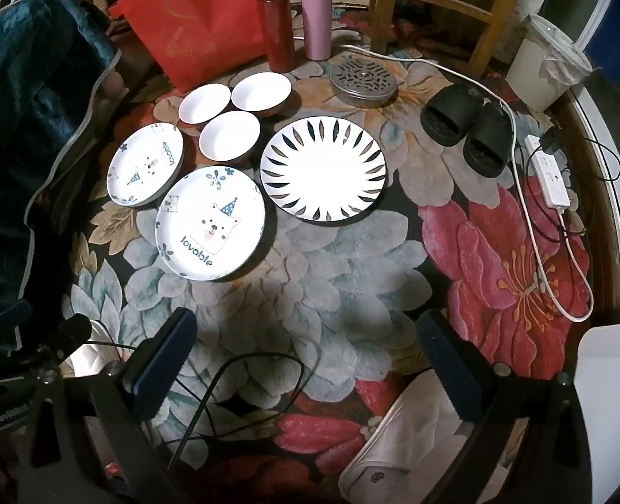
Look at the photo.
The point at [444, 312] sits thirty-seven centimetres from the camera.
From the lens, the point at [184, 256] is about thirty-nine centimetres away.
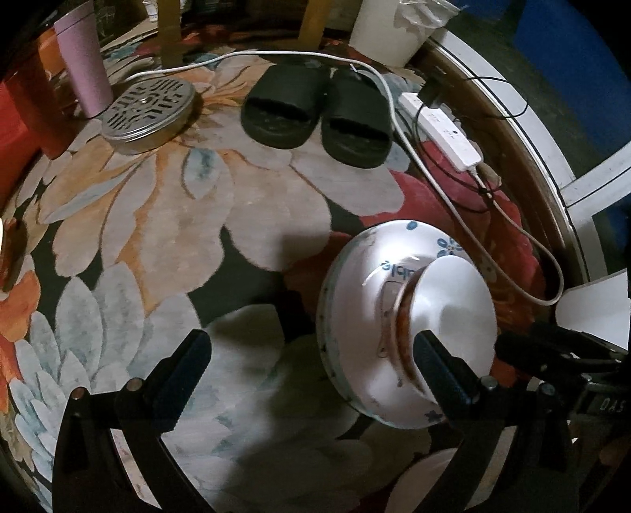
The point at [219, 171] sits twenty-four centimetres from the camera.
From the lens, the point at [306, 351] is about twenty-one centimetres away.
